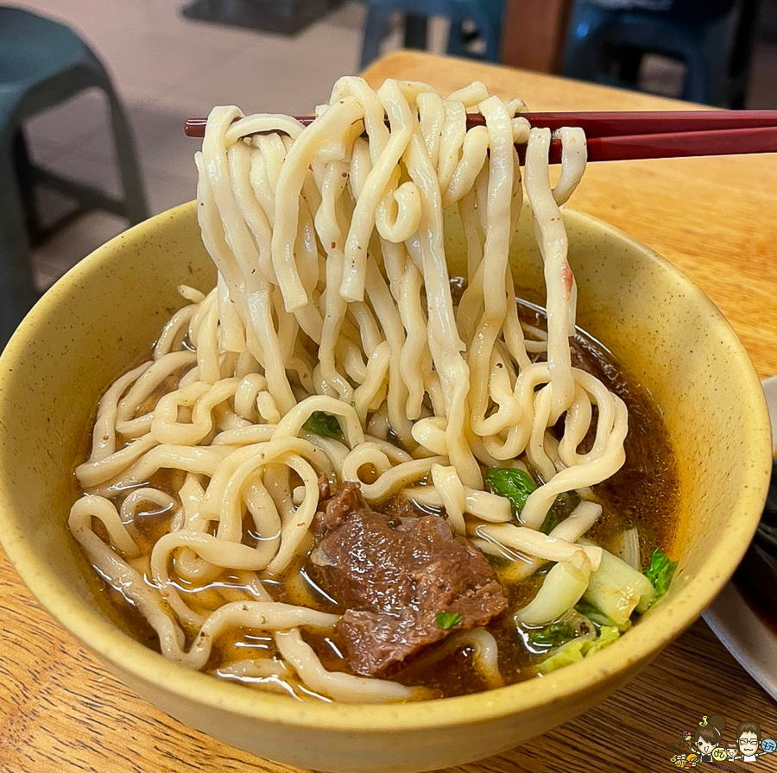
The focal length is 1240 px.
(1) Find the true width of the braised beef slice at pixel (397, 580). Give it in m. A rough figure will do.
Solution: 0.04 m
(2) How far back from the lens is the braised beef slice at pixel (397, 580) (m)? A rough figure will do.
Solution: 0.30 m
